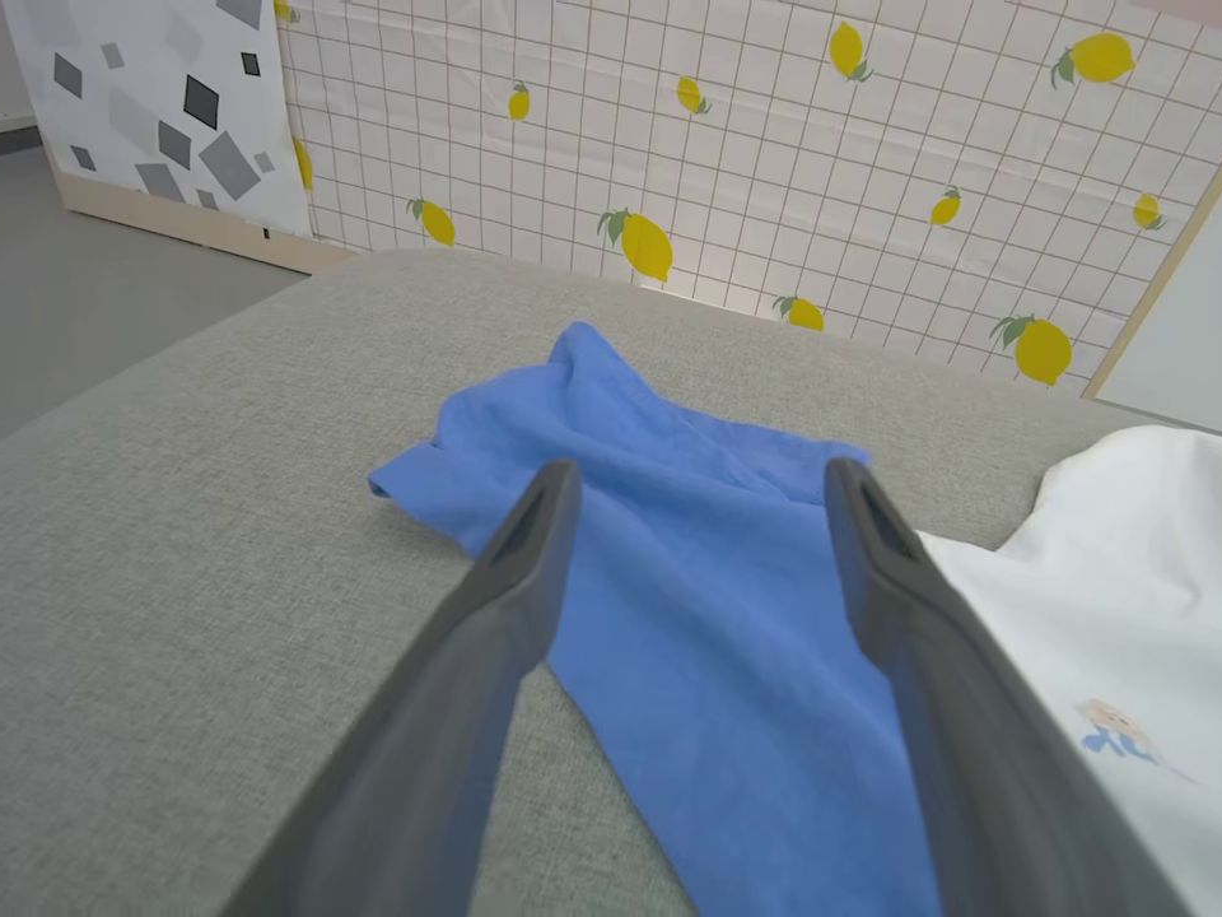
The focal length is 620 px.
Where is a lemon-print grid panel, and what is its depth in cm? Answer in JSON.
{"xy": [756, 154], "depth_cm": 80.9}
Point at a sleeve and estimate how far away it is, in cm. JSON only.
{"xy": [679, 510], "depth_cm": 21.3}
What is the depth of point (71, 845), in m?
0.132
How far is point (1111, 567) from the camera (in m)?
0.242
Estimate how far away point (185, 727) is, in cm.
15.5
